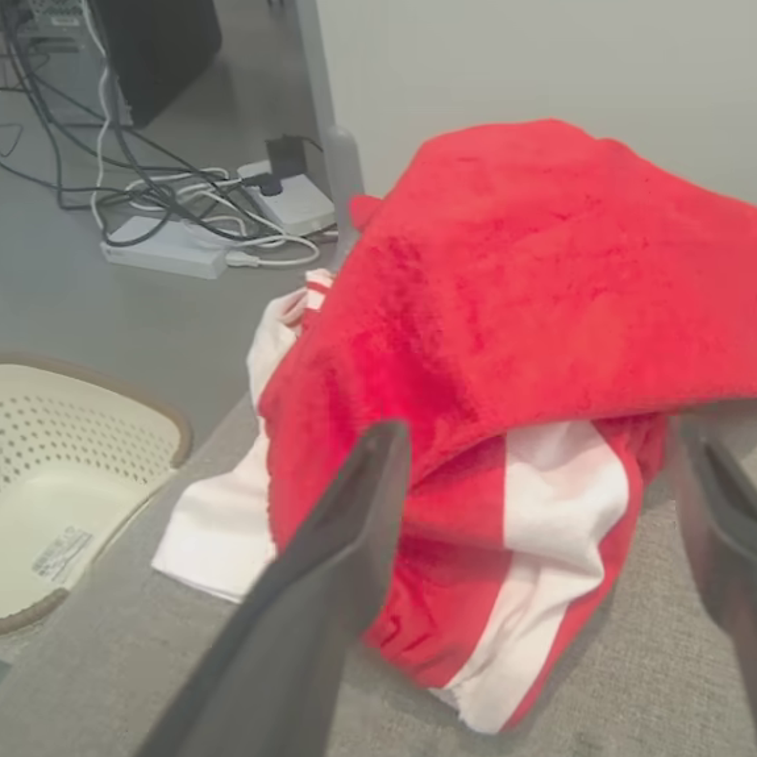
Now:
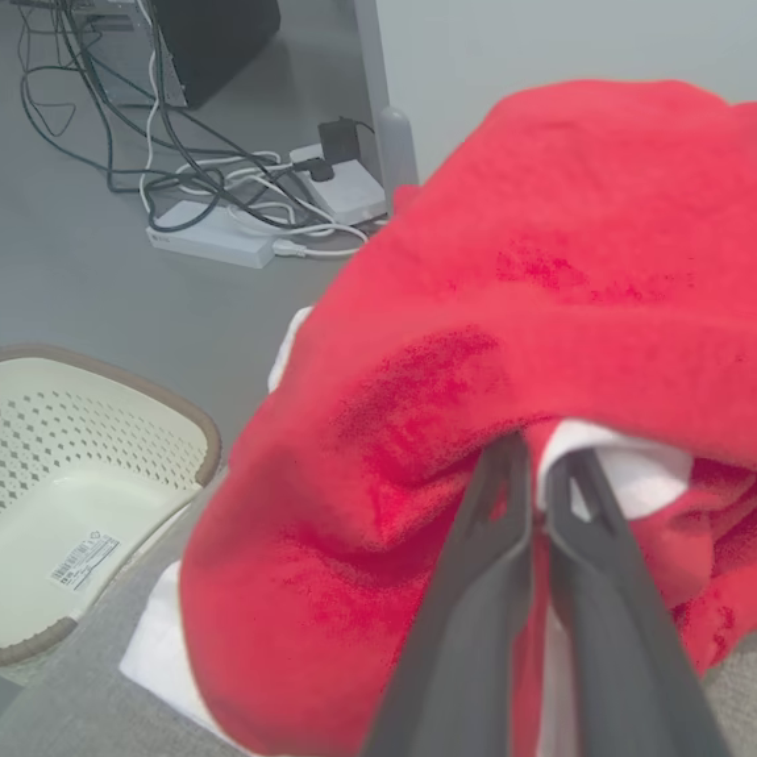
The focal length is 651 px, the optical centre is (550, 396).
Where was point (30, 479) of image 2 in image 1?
[2, 482]
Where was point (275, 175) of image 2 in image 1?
[225, 190]
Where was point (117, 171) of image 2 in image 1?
[67, 189]
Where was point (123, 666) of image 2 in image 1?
[154, 563]
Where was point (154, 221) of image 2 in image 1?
[107, 237]
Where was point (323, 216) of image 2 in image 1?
[273, 228]
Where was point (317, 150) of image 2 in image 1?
[266, 166]
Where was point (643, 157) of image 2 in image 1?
[526, 173]
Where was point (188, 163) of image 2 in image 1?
[141, 180]
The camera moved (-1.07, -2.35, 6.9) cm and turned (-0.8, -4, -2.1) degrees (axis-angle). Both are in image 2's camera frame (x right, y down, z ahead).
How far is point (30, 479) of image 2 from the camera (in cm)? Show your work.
In image 1: (2, 482)
Lens distortion: too large to triangulate
Depth by eye ~ 64.2 cm
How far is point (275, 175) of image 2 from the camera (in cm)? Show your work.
In image 1: (225, 190)
Lens distortion: small
Without the rotation = (225, 190) rotated by (0.8, 4, 2.1) degrees = (286, 176)
Parallax in x = 286 - 275 = 11 px
Pixels from centre = 286 - 550 = -264 px
Depth = (focal length * move right - pixels from centre * move ahead) / parallax = (651 * (-1.07) - (-264) * 6.9) / 11 = (-696.57 - (-1821.6)) / 11 = 1125.03 / 11 = 102.3 cm
